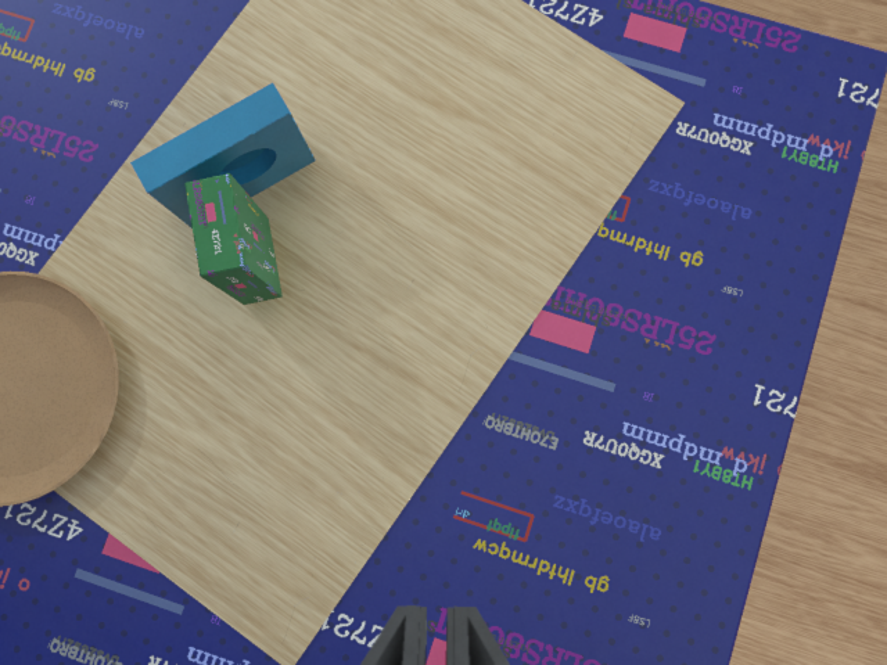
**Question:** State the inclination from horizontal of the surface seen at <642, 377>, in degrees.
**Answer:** 0

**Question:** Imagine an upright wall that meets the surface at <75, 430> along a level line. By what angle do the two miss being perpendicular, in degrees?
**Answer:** 1

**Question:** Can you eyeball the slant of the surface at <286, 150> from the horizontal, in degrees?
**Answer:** 90

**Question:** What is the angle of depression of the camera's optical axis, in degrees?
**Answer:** 81

